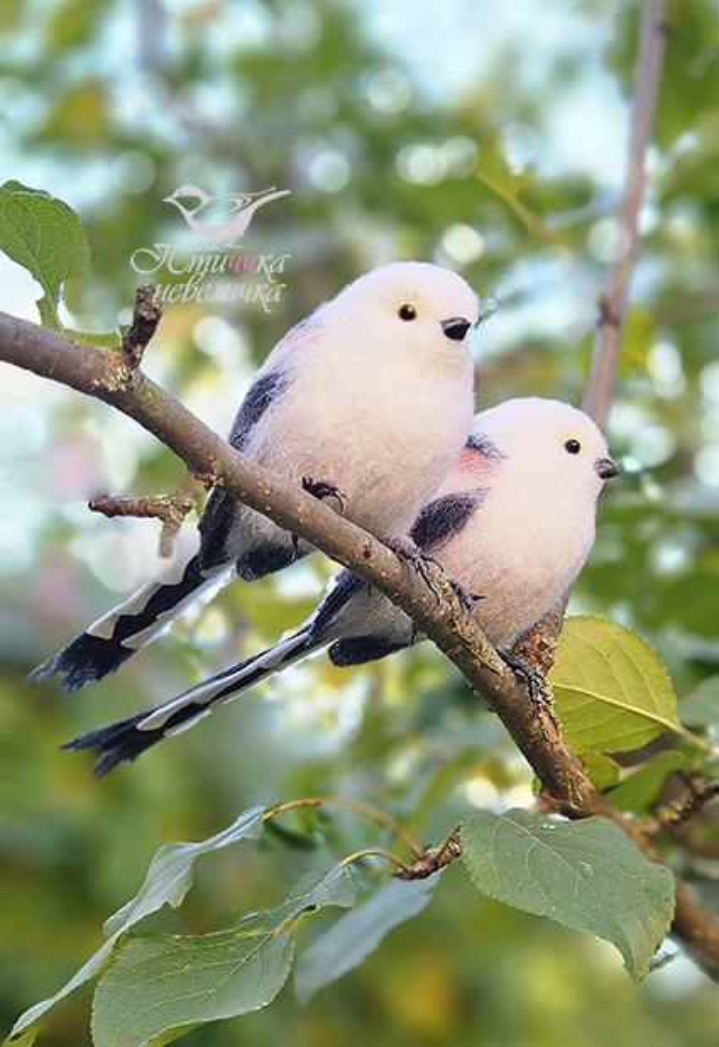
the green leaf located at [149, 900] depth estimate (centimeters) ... 33.1
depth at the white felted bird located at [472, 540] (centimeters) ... 36.2
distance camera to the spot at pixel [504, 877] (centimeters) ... 32.3
